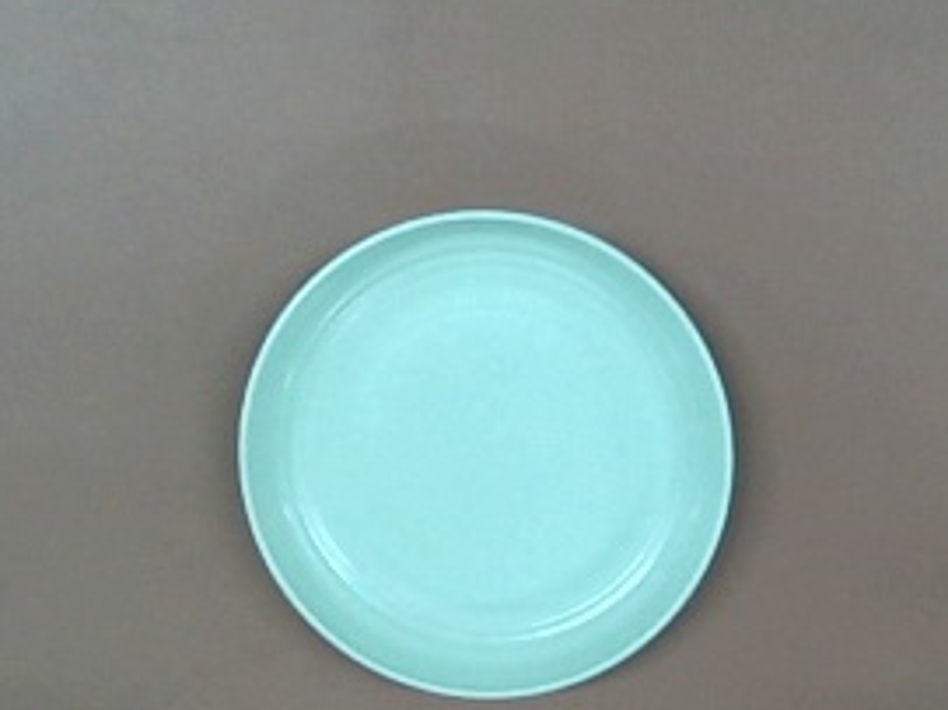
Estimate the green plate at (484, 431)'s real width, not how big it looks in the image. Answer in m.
approximately 0.198 m
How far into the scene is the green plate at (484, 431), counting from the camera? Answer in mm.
approximately 563 mm
